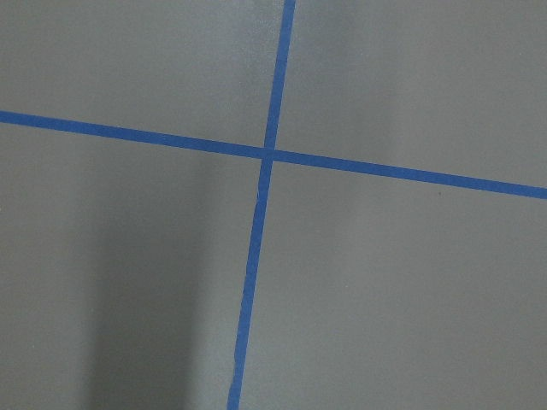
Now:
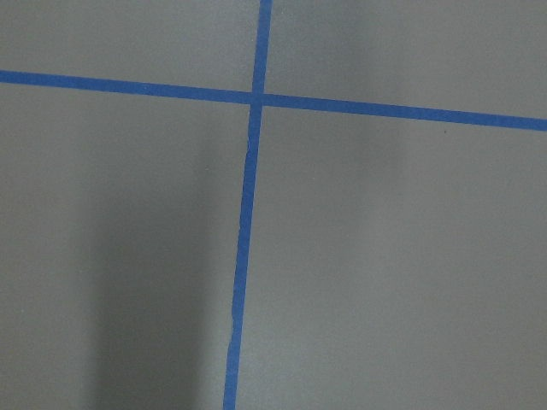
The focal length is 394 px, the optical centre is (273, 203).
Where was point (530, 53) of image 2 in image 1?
[511, 126]
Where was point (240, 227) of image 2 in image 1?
[246, 270]
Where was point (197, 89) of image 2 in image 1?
[214, 142]
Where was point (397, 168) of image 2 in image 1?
[390, 223]
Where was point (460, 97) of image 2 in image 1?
[448, 162]
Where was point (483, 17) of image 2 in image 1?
[471, 92]
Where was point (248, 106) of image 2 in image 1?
[259, 160]
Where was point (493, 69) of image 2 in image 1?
[478, 138]
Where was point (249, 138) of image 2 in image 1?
[258, 189]
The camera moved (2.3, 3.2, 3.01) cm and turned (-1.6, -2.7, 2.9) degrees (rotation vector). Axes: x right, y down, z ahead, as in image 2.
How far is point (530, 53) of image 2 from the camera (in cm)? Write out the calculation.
In image 1: (511, 126)
Lens distortion: small
Corrected for the turn = (511, 126) rotated by (1.6, 2.7, -2.9) degrees = (534, 99)
Parallax in y = 99 - 53 = 46 px
Pixels from centre = 99 - 203 = -104 px
Depth = (focal length * move down - pixels from centre * move ahead) / parallax = (394 * 3.2 - (-104) * 3.01) / 46 = (1260.8 - (-313.04)) / 46 = 1573.84 / 46 = 34.2 cm
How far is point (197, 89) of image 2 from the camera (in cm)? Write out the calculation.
In image 1: (214, 142)
Lens distortion: small
Corrected for the turn = (214, 142) rotated by (1.6, 2.7, -2.9) degrees = (229, 134)
Parallax in y = 134 - 89 = 45 px
Pixels from centre = 134 - 203 = -69 px
Depth = (focal length * move down - pixels from centre * move ahead) / parallax = (394 * 3.2 - (-69) * 3.01) / 45 = (1260.8 - (-207.69)) / 45 = 1468.49 / 45 = 32.6 cm
